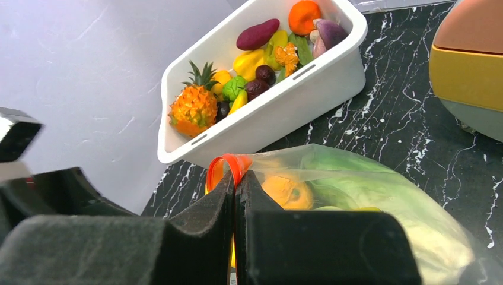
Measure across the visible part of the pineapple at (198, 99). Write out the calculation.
Real size ≈ 8.2 cm
Endpoints: (178, 96), (216, 102)
Apparent size = √((216 - 178)² + (102 - 96)²) = 38 px
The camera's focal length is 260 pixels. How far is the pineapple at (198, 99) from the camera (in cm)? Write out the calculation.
Distance = focal length × real size / apparent size = 260 × 8.2 / 38 = 56.1 cm
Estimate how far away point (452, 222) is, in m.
0.294
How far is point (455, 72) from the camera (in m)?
0.257
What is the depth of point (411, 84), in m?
0.430
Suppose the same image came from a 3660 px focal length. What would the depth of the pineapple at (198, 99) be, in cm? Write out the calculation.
Distance = focal length × real size / apparent size = 3660 × 8.2 / 38 = 789.8 cm
